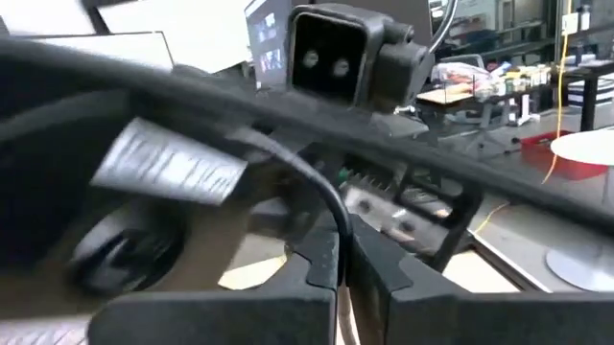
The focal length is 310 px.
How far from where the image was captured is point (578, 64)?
2197mm

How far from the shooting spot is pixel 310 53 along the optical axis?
0.164m

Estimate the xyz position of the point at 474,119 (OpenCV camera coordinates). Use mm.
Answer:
(1557, -521, 2981)

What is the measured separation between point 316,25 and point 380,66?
0.126 ft

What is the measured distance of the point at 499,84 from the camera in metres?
2.008

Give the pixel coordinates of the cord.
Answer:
[342, 225]

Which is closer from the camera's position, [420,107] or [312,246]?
[312,246]

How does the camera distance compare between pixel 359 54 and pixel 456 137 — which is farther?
pixel 456 137

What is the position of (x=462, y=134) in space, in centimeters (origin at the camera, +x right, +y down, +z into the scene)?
(163.4, -42.1, 337.0)

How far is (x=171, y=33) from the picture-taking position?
282.8cm

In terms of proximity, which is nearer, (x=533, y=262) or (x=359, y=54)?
(x=359, y=54)

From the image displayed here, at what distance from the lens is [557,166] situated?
2.372 meters

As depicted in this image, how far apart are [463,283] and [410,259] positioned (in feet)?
2.090

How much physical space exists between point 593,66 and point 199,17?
316.9 centimetres

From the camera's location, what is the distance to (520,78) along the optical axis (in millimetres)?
2023

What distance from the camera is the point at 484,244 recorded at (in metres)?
0.672

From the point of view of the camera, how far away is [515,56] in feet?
11.136

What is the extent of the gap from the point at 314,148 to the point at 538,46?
4381 millimetres
